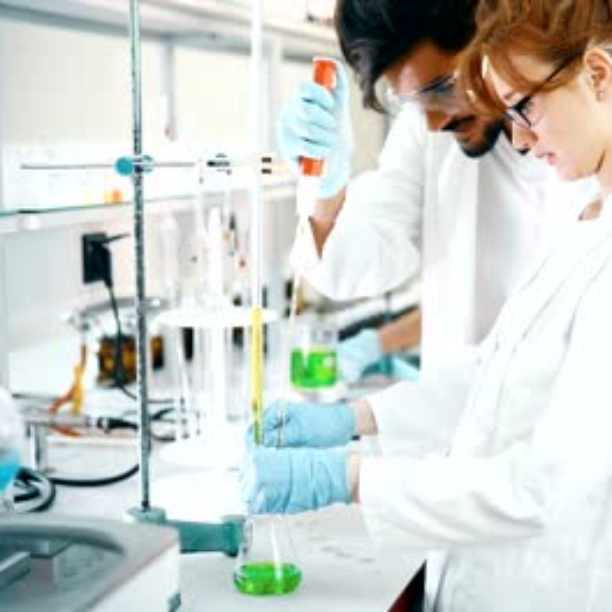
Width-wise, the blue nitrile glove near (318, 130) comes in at 0.08 m.
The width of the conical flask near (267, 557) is 0.06 m.
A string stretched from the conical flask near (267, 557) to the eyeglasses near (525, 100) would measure 0.55 m.
